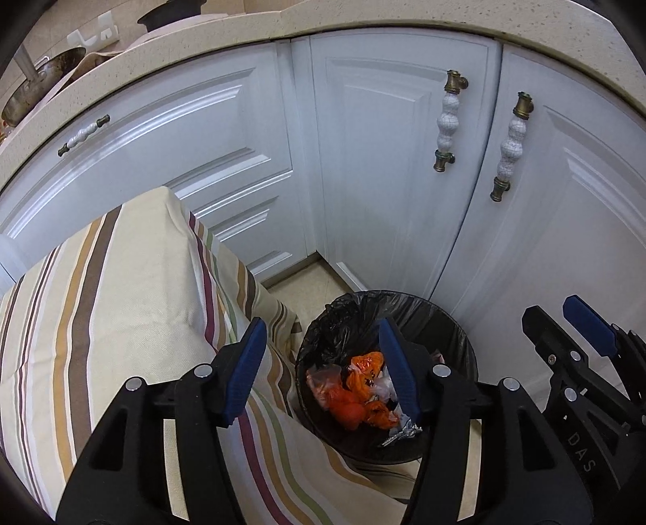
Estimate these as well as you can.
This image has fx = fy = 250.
From where this photo was taken, how far away is the spot at pixel (x=138, y=147)? Use a full sentence. The spot at pixel (x=138, y=147) lies at roughly 0.327 metres from the camera.
So how far away from us is the spot at pixel (x=499, y=250) in this picture? Use a full sentence. Judging by eye, the spot at pixel (x=499, y=250) is 0.255 metres from the camera.
Find the distance between the spot at pixel (x=143, y=383) and the camera. Use a full sentence. Judging by eye, the spot at pixel (x=143, y=383) is 0.062 metres from the camera.
What's the range from the camera to the spot at pixel (x=451, y=305)? Use a full sentence. The distance from the camera to the spot at pixel (x=451, y=305) is 0.381 metres.
